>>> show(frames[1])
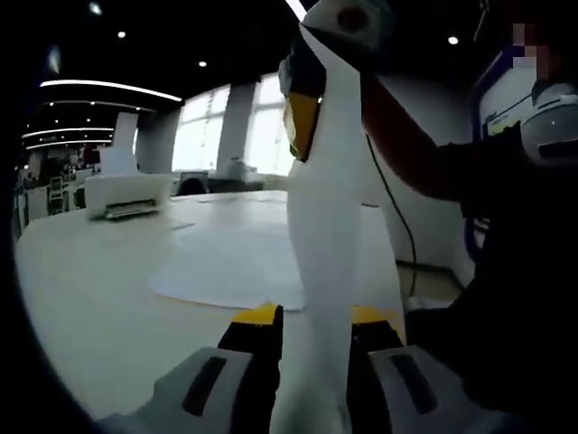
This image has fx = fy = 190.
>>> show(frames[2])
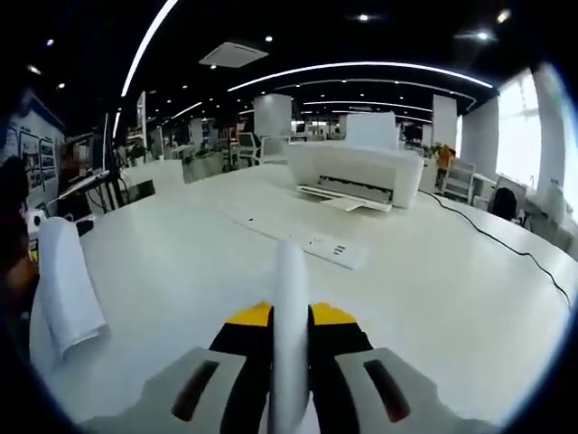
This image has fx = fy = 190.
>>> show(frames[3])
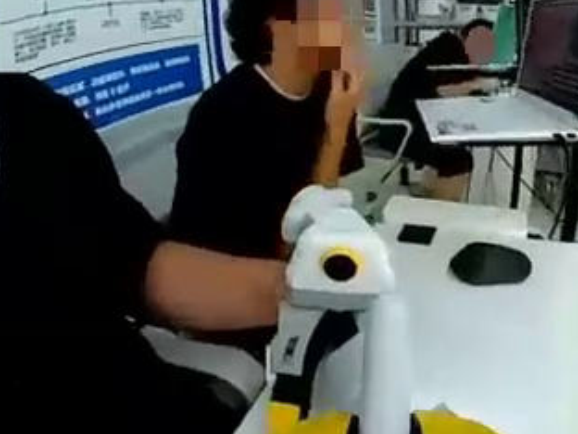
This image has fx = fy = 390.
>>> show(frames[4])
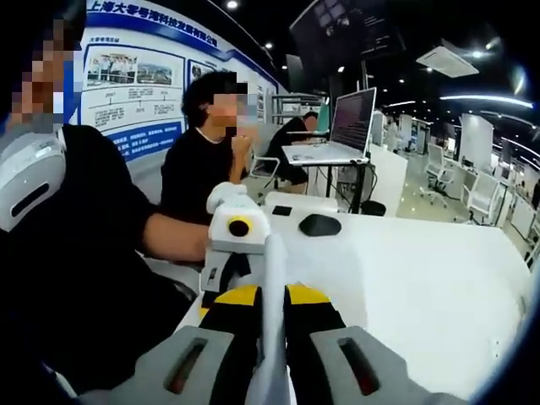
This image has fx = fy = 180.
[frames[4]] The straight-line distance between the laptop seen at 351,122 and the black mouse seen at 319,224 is 44.2 cm.
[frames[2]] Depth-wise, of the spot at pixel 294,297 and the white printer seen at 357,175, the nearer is the spot at pixel 294,297.
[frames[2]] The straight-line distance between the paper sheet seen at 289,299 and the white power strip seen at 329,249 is 21.2 cm.
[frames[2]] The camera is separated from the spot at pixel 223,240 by 33.2 cm.
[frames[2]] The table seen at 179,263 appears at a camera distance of 26.5 cm.
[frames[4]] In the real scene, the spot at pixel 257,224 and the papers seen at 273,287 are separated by 10.2 cm, point to point.
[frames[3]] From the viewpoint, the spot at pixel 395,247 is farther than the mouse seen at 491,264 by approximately 9.7 cm.
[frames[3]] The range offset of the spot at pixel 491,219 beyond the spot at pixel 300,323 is 28.2 cm.
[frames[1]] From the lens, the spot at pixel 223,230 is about 52.5 cm away.
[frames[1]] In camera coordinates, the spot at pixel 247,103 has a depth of 275.7 cm.
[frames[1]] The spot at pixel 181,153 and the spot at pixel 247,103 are 206.8 cm apart.
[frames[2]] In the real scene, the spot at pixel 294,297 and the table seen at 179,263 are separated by 24.1 cm, point to point.
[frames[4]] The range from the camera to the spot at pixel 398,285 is 23.6 cm.
